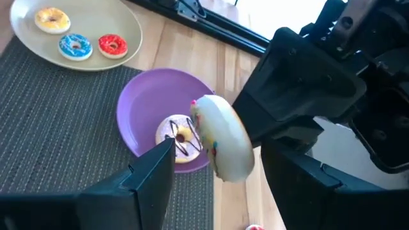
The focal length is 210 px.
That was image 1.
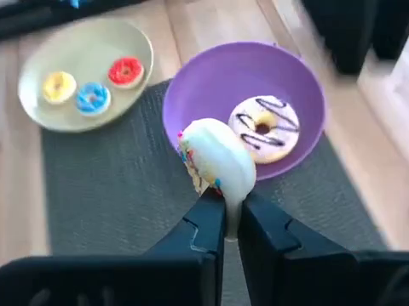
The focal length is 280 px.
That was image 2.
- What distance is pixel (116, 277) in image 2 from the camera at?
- 3.4 cm.
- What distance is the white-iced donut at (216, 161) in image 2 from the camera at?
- 10.1 cm.
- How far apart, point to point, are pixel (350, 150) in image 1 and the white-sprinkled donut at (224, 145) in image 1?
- 60.4 cm.
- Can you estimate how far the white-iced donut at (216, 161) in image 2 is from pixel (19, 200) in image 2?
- 35.0 cm.
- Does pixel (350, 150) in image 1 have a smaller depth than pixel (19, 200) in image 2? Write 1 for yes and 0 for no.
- 0
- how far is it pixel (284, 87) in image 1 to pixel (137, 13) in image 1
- 44.1 cm.
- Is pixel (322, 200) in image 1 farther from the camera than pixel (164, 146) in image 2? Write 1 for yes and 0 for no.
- 0
